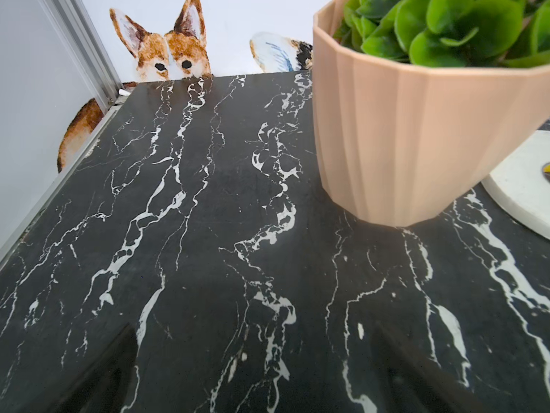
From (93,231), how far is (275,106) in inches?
9.76

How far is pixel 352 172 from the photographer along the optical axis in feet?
0.537

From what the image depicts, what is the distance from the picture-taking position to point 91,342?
0.160 meters

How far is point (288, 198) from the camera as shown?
22.5 centimetres

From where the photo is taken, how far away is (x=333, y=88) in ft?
0.433

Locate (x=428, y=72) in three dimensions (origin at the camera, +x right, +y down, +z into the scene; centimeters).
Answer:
(6.0, -5.0, 10.0)

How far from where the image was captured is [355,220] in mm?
208

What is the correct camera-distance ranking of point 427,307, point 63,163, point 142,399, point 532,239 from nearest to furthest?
point 142,399 → point 427,307 → point 532,239 → point 63,163

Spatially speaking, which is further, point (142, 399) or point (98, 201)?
point (98, 201)

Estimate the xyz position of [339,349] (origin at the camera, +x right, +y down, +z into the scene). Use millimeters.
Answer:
(38, 81, 154)

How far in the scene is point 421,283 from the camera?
0.176 meters

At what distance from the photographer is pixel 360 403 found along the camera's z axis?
0.139 m

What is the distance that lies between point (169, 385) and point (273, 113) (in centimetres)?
27.8

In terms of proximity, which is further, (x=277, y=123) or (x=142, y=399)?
(x=277, y=123)

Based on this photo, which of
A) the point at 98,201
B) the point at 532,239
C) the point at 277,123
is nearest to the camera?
the point at 532,239

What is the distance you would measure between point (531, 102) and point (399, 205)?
76 millimetres

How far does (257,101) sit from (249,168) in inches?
5.05

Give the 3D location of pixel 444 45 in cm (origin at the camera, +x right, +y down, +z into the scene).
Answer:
(7.8, -7.0, 11.6)

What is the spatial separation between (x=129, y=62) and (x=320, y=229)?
0.420 m

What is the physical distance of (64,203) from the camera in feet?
0.777

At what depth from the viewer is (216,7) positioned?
33.4cm

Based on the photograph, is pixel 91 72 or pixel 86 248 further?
pixel 91 72

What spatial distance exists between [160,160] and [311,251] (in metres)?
0.195
